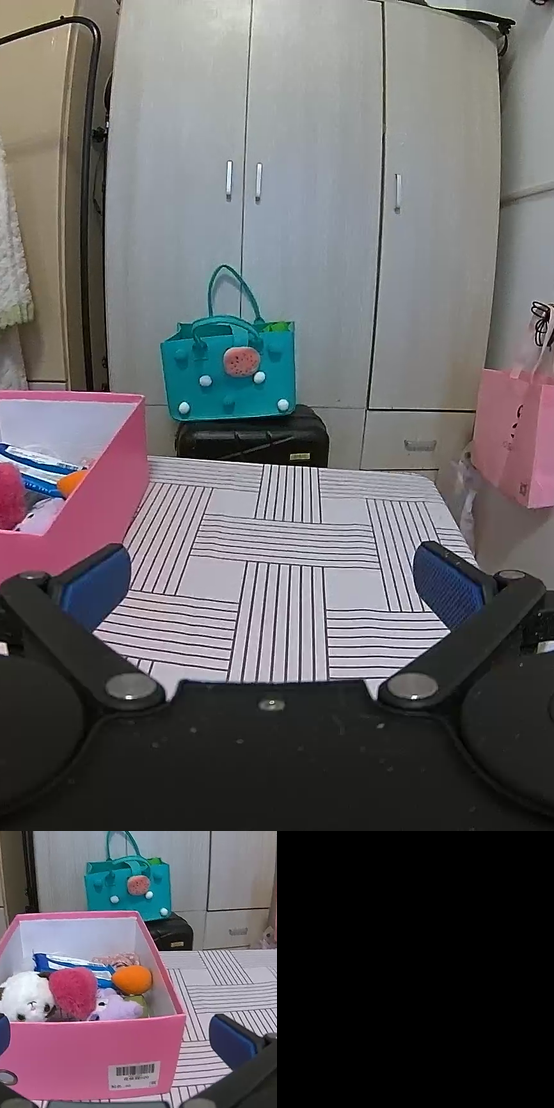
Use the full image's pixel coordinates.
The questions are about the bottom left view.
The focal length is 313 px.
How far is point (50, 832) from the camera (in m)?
1.120
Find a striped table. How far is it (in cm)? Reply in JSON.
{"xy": [250, 987], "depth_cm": 49.9}
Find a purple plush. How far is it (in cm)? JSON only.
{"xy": [119, 1008], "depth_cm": 36.5}
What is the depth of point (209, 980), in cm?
52.6
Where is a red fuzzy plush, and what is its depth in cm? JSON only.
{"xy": [73, 994], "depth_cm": 35.5}
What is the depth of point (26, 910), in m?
1.460
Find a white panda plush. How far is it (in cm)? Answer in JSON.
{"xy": [23, 998], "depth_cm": 35.4}
